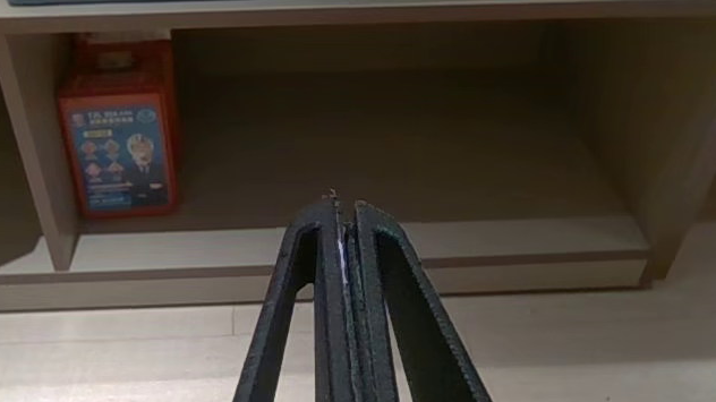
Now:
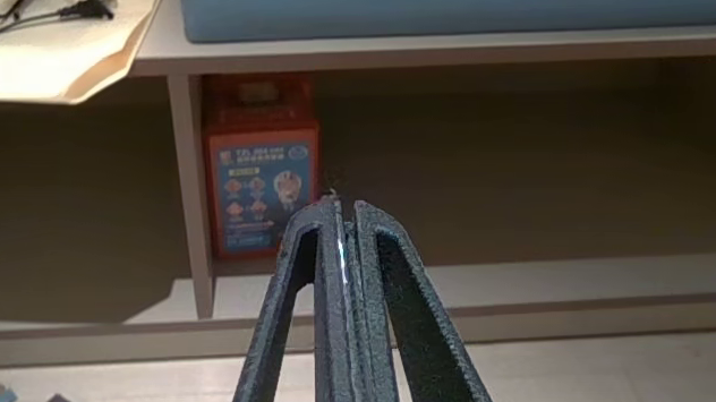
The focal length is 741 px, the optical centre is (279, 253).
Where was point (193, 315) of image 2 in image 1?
[49, 267]
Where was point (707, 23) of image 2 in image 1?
out of view
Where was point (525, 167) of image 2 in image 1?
[391, 139]
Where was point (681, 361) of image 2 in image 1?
[515, 319]
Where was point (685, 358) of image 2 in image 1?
[520, 316]
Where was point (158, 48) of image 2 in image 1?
out of view
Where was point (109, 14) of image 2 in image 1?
out of view
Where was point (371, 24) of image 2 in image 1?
out of view
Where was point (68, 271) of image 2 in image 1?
out of view
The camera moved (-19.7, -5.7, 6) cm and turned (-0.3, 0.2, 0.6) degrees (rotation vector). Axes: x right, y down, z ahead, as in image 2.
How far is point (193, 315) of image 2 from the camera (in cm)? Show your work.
Match in image 1: (49, 267)
Lens distortion: small
With the camera's turn undone = (49, 267) rotated by (0.3, -0.2, -0.6) degrees = (46, 266)
Shift in x = 46 − 193 = -147 px
Pixels from centre = 46 − 279 = -233 px
Depth = (focal length × move right − pixels from centre × move ahead) ÷ shift = (741 × (-19.7) − (-233) × 6) ÷ (-147) = (-14597.7 − (-1398)) ÷ (-147) = -13199.7 ÷ (-147) = 89.8 cm
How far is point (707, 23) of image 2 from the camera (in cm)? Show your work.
Match in image 1: out of view, so can't triangulate
Estimated depth ≈ 69.7 cm
